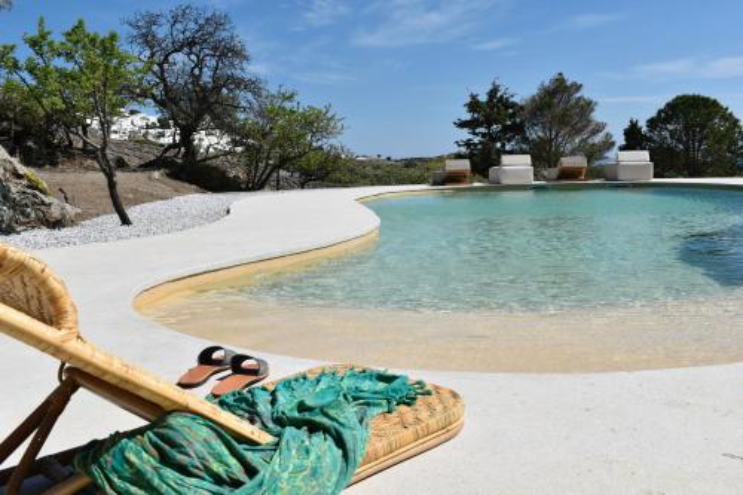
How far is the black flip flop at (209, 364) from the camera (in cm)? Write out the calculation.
Edges: (176, 383), (233, 351)
Real span: about 30.6 cm
Apparent span = sqrt((233 - 176)^2 + (383 - 351)^2) = 65 px
Focal length: about 650 px
Distance from the camera = focal length * real span / apparent span = 650 * 30.6 / 65 = 306.0 cm
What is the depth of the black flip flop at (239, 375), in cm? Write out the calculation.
Edges: (210, 391), (268, 374)
Real span: about 27.1 cm
Apparent span = sqrt((268 - 210)^2 + (391 - 374)^2) = 60 px
Distance from the camera = focal length * real span / apparent span = 650 * 27.1 / 60 = 293.6 cm
